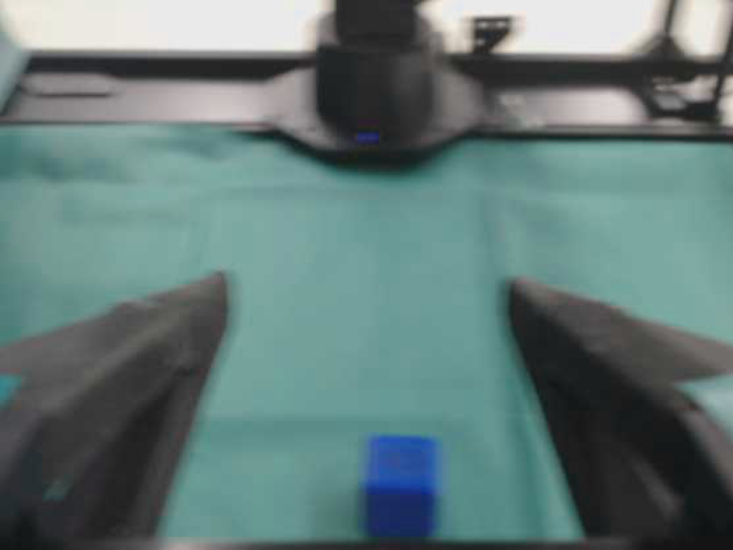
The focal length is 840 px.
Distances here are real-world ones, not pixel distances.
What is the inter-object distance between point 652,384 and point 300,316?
48.4cm

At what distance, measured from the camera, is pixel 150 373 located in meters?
0.119

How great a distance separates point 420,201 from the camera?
2.269 feet

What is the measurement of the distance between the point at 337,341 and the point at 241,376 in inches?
2.72

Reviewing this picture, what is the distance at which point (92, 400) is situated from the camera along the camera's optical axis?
0.324ft

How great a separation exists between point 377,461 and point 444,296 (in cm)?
19.3

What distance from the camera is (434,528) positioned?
1.459 ft

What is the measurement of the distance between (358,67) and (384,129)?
60 mm

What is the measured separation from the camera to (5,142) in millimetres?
759

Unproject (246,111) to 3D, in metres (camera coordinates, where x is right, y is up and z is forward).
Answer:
(-0.118, 0.161, 0.819)

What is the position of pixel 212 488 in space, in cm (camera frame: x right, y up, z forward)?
(-8.5, -11.8, 46.3)

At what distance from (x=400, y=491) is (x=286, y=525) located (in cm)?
7.1

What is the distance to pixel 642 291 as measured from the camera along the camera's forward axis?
60.3 centimetres

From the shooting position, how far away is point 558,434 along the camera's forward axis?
14.0 centimetres

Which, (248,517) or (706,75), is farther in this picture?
(706,75)

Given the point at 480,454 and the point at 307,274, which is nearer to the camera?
the point at 480,454

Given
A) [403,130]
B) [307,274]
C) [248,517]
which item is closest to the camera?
[248,517]

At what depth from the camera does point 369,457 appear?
0.430 metres

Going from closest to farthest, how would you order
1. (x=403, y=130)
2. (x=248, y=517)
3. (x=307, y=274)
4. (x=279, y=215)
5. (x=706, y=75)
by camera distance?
(x=248, y=517), (x=307, y=274), (x=279, y=215), (x=403, y=130), (x=706, y=75)

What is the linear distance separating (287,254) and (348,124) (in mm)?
171

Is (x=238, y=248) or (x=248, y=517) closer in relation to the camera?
(x=248, y=517)

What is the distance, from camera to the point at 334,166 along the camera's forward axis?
733 millimetres

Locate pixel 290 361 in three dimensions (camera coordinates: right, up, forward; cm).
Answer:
(-5.0, -5.6, 54.5)
